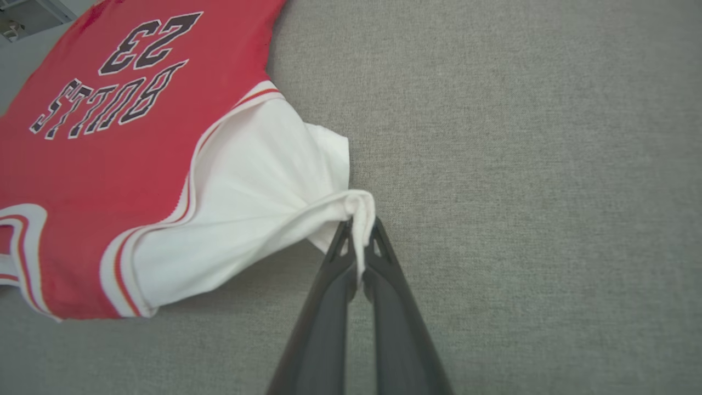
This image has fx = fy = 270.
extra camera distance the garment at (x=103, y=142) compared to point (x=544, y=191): 5.3cm
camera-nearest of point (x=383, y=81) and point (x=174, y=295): point (x=174, y=295)
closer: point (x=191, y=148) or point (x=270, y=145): point (x=270, y=145)
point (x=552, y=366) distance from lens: 11.7cm
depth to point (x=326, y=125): 17.5cm
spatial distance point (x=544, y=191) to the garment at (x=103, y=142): 29.3cm
